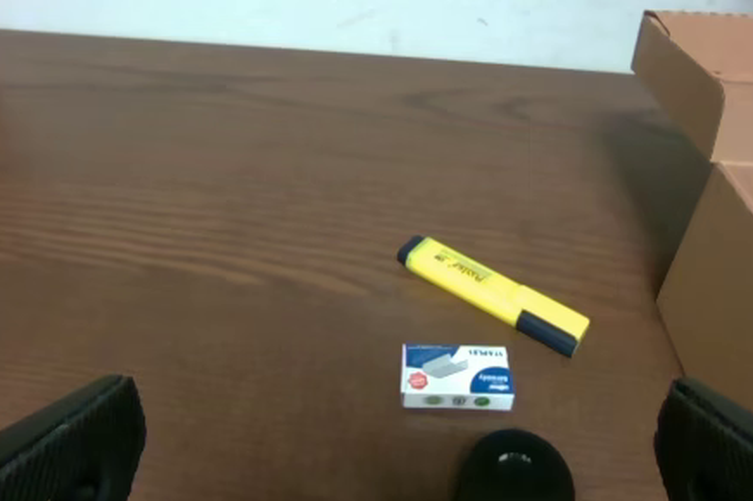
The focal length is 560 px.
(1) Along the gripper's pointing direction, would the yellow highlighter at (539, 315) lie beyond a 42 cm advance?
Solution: No
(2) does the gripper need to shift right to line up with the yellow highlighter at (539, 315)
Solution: Yes
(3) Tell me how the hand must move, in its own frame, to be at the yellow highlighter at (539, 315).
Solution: Right by 7.7 cm, down by 11.1 cm and forward by 17.6 cm
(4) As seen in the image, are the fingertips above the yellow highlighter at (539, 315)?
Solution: No
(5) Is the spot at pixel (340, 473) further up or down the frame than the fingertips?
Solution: Down
